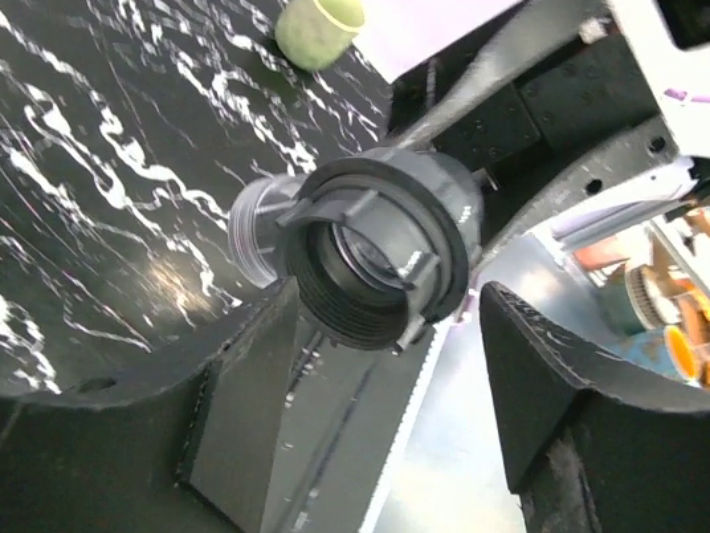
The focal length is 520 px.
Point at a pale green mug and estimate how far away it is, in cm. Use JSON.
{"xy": [322, 17], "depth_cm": 58.4}
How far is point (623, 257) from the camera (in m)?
0.898
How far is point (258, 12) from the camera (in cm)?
64.2
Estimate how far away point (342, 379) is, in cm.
49.4
